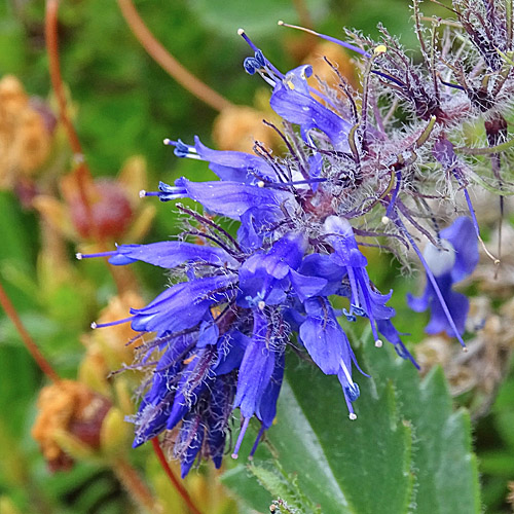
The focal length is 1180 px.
Width across the yellowish dried bloom @ (68, 420), please. (in cm)
0.8
distance from camera to the yellowish dried bloom @ (68, 420)? (in cm)
13.6
